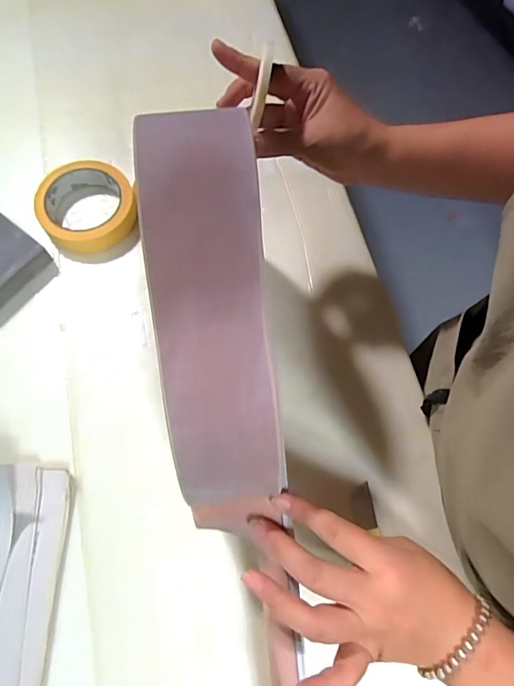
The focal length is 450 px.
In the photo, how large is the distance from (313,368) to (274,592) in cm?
21.7

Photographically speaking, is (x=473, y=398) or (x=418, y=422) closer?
(x=473, y=398)

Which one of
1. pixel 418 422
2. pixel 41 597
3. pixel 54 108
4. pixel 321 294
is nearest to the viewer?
pixel 41 597

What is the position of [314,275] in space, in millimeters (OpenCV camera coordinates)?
(60, -70, 471)

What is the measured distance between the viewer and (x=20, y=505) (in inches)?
14.87

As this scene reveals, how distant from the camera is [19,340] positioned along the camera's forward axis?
1.464ft

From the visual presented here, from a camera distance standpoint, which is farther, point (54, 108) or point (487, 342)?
point (54, 108)

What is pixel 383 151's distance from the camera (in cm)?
33.9

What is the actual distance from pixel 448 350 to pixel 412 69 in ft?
5.41

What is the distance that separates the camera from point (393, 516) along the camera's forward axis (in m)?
0.39

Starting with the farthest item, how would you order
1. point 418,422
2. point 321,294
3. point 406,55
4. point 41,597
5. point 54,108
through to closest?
1. point 406,55
2. point 54,108
3. point 321,294
4. point 418,422
5. point 41,597

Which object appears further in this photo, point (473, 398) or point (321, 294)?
point (321, 294)

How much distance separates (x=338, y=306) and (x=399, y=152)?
162 millimetres

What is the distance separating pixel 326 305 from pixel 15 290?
314mm

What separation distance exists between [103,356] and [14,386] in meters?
0.09

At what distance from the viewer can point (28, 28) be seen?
0.61 meters

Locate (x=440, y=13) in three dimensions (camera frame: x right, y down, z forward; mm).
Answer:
(608, -1093, 1490)

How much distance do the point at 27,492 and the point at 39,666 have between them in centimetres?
12.9

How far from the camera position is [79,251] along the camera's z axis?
1.554 feet

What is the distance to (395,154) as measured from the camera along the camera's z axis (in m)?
0.34

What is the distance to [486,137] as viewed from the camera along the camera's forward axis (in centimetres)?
33.4

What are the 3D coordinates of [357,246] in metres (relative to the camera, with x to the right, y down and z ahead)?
(0.108, -0.104, 0.484)

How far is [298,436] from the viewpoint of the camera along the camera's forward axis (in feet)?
1.36
